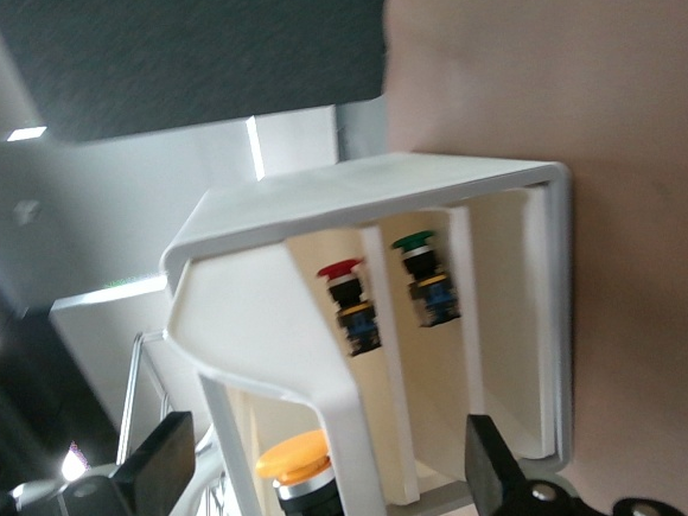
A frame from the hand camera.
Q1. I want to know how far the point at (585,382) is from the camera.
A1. Around 36.7 centimetres.

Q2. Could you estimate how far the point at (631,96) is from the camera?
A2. The point at (631,96) sits about 26.9 centimetres away.

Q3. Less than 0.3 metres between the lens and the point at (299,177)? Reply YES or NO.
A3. NO

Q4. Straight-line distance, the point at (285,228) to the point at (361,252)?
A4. Looks like 8.2 centimetres.

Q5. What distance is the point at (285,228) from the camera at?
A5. 29.4 centimetres, roughly.

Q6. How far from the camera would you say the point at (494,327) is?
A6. I'd estimate 41.9 centimetres.

